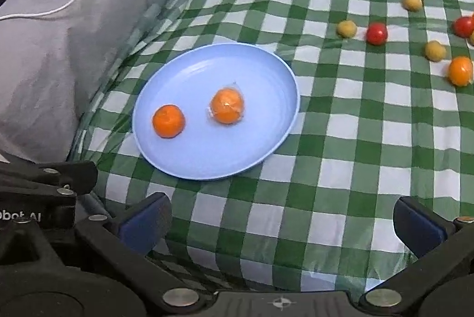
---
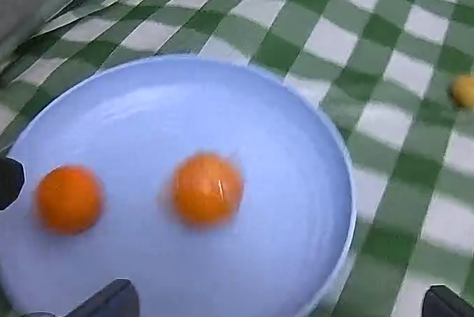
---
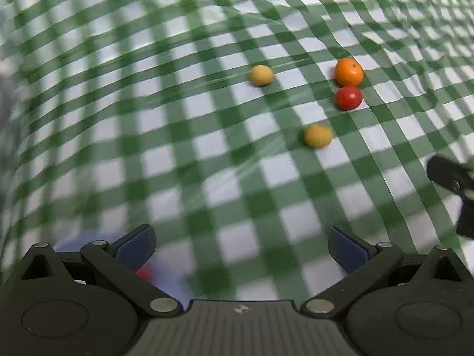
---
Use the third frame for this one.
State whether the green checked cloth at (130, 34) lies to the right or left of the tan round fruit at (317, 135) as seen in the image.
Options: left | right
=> left
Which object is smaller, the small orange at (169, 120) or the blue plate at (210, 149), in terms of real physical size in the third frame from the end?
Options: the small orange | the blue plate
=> the small orange
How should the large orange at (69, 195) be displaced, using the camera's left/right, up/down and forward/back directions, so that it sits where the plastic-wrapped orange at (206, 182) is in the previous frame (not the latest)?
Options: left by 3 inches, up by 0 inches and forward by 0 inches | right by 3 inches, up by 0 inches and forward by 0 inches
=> right by 3 inches, up by 0 inches and forward by 0 inches
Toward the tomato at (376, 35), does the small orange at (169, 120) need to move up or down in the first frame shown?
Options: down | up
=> up
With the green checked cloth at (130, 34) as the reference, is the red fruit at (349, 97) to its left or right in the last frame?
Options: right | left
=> right
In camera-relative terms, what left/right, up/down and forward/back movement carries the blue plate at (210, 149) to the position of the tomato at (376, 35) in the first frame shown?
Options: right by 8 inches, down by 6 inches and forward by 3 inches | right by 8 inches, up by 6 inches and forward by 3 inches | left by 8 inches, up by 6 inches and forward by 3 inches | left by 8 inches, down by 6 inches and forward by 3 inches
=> right by 8 inches, up by 6 inches and forward by 3 inches
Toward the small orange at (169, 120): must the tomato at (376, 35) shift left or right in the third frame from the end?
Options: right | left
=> left
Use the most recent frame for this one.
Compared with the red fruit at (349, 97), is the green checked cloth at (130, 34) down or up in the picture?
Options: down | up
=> up
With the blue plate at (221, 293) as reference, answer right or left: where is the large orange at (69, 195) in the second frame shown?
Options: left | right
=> left
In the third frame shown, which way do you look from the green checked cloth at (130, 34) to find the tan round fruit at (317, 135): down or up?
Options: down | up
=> down
